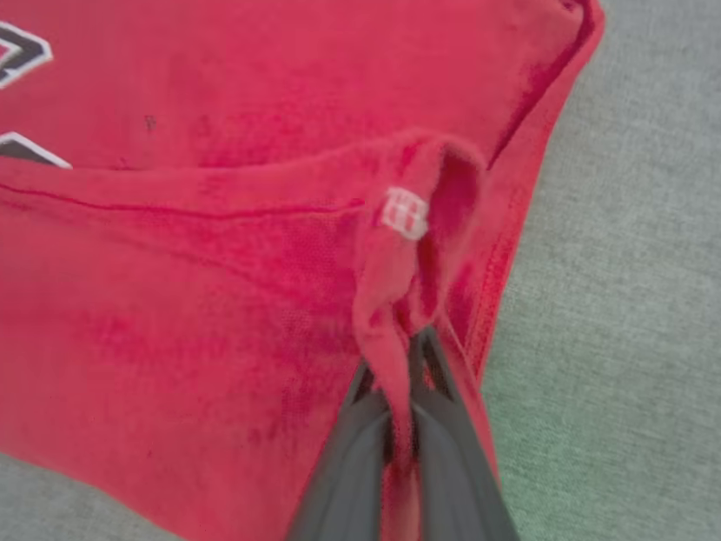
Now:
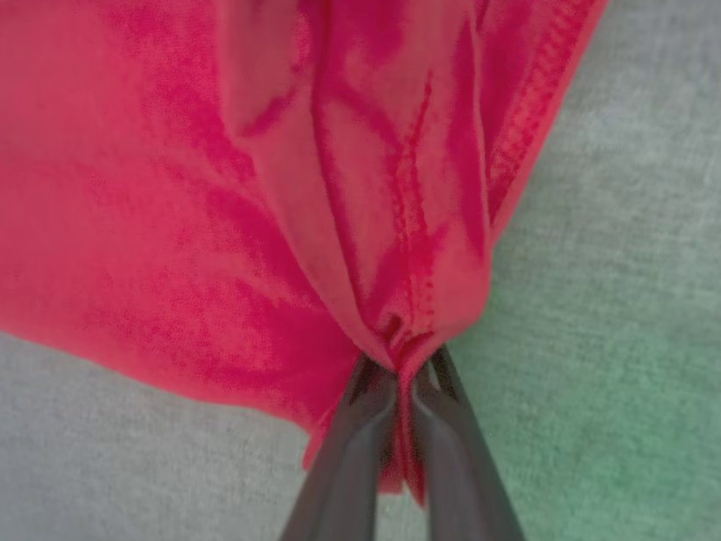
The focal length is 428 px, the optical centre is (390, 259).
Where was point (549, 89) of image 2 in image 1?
[472, 352]
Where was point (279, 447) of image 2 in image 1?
out of view
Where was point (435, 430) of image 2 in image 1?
on the gripper
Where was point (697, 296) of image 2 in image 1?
[553, 492]
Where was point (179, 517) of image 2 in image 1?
out of view
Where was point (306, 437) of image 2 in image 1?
out of view
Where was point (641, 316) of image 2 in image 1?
[519, 503]
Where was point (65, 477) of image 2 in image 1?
out of view
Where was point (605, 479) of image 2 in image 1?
out of view
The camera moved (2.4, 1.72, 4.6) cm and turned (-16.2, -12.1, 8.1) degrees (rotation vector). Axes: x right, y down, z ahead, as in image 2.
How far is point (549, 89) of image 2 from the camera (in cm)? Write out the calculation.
Match in image 1: (472, 352)
Lens distortion: small
Corrected for the turn = (472, 352) rotated by (16.2, 12.1, -8.1) degrees = (574, 212)
Disparity in y = 212 − 89 = 123 px
Pixels from centre = 212 − 259 = -47 px
Depth = (focal length × move down − pixels from centre × move ahead) ÷ disparity = (428 × 1.72 − (-47) × 4.6) ÷ 123 = (736.16 − (-216.2)) ÷ 123 = 952.36 ÷ 123 = 7.7 cm
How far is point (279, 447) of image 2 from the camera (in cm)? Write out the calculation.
Match in image 1: out of view, so can't triangulate
Estimated depth ≈ 11.2 cm
